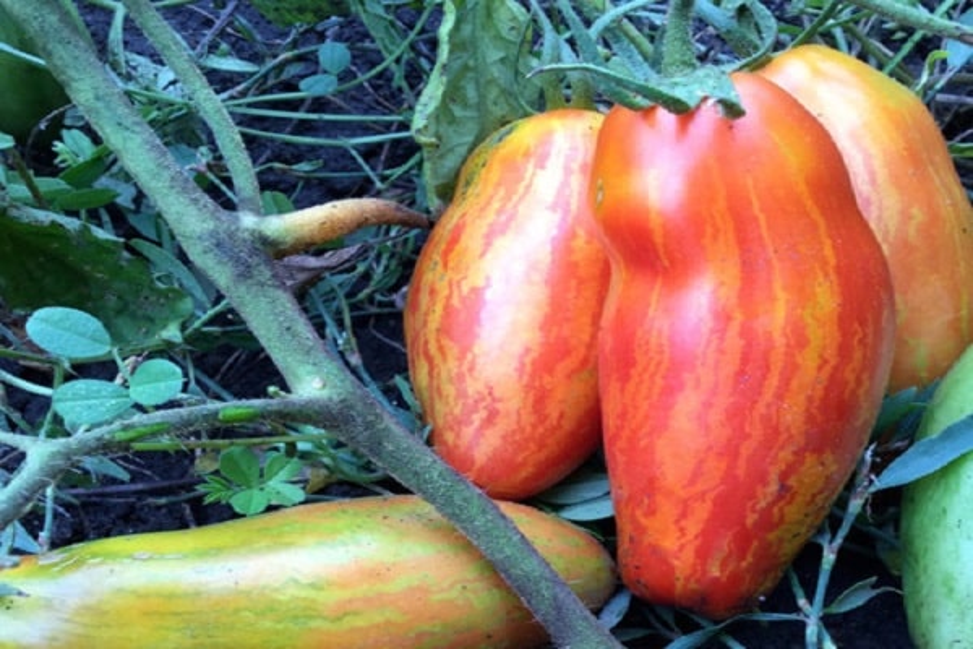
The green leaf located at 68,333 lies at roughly 41 centimeters from the camera.
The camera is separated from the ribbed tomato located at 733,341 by 42 centimeters.
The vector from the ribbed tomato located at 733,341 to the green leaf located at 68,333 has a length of 14 centimeters.
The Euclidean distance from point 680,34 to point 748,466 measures 10 centimeters.
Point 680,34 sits 44 centimeters from the camera.
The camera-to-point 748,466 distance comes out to 42 centimeters.
